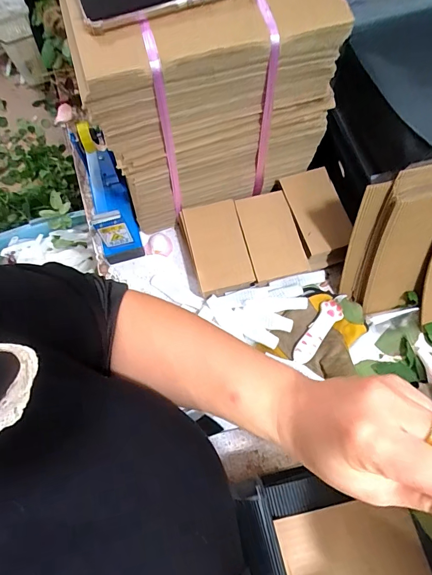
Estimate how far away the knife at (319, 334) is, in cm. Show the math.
Edges: (338, 302), (293, 361)
Physical size across the line of sight ≈ 11.0 cm
Size in the image = √((338 − 293)² + (361 − 302)²) = 74 px
Focal length ≈ 370 px
Distance = focal length × physical size / size in the image = 370 × 11.0 / 74 = 55.0 cm
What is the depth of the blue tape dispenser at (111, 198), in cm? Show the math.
Edges: (78, 132), (115, 263)
Physical size across the line of sight ≈ 21.0 cm
Size in the image = √((115 − 78)² + (263 − 132)²) = 136 px
Distance = focal length × physical size / size in the image = 370 × 21.0 / 136 = 57.1 cm
